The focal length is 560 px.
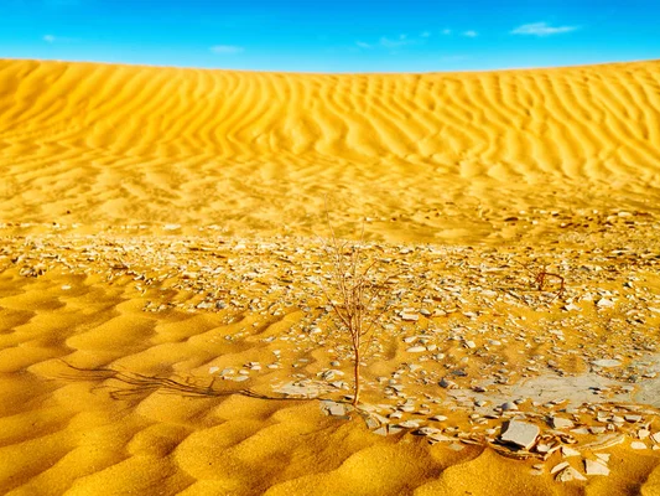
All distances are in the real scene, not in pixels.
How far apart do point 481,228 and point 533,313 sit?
2.57 m

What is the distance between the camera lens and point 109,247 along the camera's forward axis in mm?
4283

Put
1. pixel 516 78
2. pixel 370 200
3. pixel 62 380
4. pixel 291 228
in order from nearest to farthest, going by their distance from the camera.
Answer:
pixel 62 380 < pixel 291 228 < pixel 370 200 < pixel 516 78

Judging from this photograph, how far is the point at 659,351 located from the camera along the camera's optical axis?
101 inches

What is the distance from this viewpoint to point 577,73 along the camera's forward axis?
13336 millimetres

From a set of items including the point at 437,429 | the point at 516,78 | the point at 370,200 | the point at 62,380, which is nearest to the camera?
the point at 437,429

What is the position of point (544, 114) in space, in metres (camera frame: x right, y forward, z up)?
(4.19, 10.88, 2.61)

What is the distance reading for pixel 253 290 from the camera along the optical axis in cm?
333

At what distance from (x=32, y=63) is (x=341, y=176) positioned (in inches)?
334

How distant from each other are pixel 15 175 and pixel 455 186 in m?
5.74

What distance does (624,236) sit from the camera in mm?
5030

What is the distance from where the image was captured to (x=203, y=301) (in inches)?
124

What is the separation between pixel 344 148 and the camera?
9.59m

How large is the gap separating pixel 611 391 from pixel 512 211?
4326mm

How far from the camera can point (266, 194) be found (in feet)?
22.6

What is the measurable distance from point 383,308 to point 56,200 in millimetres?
4691

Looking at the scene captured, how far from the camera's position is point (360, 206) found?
643 cm

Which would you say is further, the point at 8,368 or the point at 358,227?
the point at 358,227

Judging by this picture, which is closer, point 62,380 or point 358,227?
point 62,380

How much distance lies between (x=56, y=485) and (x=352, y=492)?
840 mm

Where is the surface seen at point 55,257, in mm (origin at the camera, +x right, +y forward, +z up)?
(-1941, 3953, -66)

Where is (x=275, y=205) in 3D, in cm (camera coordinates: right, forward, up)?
(-63, 641, 49)
